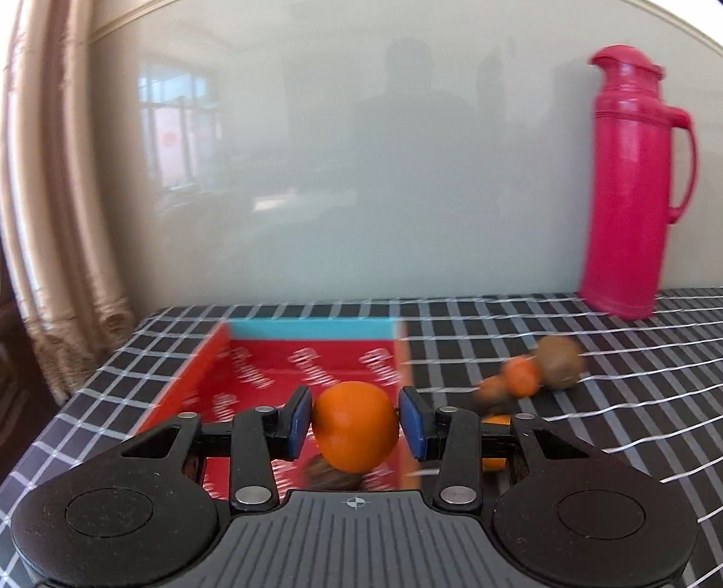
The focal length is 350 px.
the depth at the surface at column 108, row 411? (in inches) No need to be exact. 11
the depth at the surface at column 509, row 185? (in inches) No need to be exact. 18
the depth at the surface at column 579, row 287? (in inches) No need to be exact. 20
